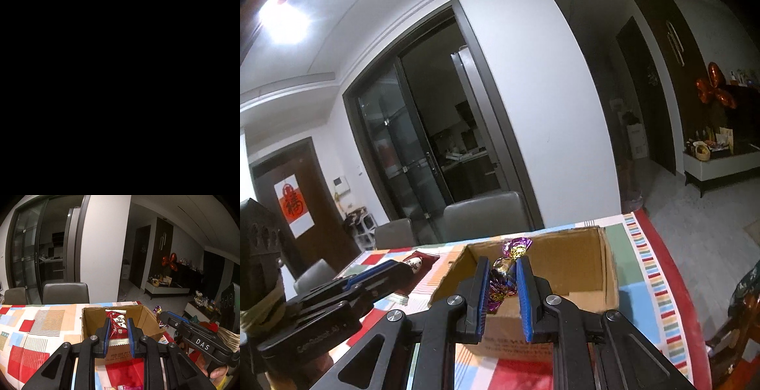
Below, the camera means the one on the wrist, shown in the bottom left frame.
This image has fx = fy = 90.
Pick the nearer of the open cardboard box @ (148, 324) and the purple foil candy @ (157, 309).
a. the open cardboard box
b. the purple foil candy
b
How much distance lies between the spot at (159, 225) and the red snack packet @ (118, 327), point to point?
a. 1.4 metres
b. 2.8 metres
b
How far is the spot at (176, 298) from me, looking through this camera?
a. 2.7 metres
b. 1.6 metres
a
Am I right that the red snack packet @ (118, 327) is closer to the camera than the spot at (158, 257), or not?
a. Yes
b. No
a
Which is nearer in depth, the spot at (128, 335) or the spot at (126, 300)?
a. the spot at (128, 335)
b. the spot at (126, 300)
a
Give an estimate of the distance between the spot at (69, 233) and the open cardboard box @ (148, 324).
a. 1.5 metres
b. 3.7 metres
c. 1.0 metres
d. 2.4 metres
a
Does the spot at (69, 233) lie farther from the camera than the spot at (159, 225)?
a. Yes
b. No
b
